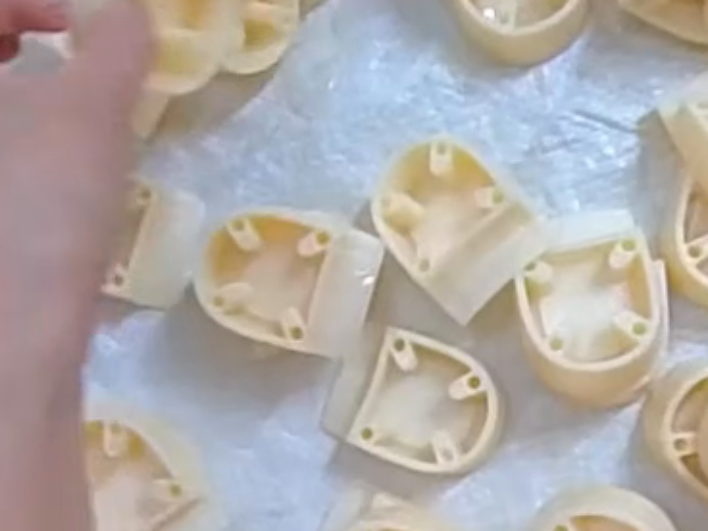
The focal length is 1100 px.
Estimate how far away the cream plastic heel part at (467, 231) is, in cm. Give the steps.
Edge pixels: (391, 162), (510, 282)
True size ~ 6.0 cm
Apparent size = sqrt((510 - 391)**2 + (282 - 162)**2) = 169 px
Distance from the camera = focal length * true size / apparent size = 1100 * 6.0 / 169 = 39.1 cm
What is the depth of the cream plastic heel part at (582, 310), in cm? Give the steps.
Edge pixels: (593, 213), (594, 408)
True size ~ 6.8 cm
Apparent size = sqrt((594 - 593)**2 + (408 - 213)**2) = 195 px
Distance from the camera = focal length * true size / apparent size = 1100 * 6.8 / 195 = 38.4 cm
